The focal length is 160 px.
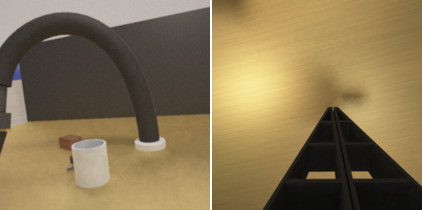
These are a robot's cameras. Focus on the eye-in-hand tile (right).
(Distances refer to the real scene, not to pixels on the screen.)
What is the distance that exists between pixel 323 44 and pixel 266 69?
0.052m

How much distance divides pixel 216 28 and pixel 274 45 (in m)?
0.047

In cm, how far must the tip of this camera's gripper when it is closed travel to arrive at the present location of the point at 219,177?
13.9

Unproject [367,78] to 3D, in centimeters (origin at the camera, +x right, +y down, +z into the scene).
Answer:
(4.3, -2.2, 13.4)

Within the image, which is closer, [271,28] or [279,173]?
[271,28]

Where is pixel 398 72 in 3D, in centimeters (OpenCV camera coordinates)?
(6.9, -2.7, 13.2)

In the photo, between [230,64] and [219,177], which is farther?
[219,177]

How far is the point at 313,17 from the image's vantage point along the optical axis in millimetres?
123

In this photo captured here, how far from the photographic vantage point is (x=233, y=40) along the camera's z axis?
0.128m

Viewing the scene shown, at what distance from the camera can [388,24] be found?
0.123 meters

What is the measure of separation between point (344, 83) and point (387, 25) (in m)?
0.055

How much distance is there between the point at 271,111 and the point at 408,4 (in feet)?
0.459

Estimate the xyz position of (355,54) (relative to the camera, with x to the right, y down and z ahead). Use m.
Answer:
(0.031, -0.041, 0.129)

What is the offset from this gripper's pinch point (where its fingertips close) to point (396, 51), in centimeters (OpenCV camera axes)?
(5.4, -5.1, 1.2)

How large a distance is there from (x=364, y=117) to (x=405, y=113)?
36 millimetres

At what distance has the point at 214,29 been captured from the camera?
0.415 feet

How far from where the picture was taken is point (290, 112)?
5.64 inches

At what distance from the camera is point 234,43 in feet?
0.423

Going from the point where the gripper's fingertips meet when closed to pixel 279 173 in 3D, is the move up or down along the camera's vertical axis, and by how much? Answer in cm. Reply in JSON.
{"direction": "down", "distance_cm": 6.2}

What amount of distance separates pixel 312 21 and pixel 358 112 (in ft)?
0.278

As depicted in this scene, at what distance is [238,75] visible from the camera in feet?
0.445

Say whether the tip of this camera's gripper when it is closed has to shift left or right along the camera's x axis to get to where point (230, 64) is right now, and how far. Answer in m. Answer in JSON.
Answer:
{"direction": "left", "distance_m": 0.085}

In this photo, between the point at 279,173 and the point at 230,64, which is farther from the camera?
the point at 279,173

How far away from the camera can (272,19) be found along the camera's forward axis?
124mm

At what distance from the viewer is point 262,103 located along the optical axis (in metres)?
0.142
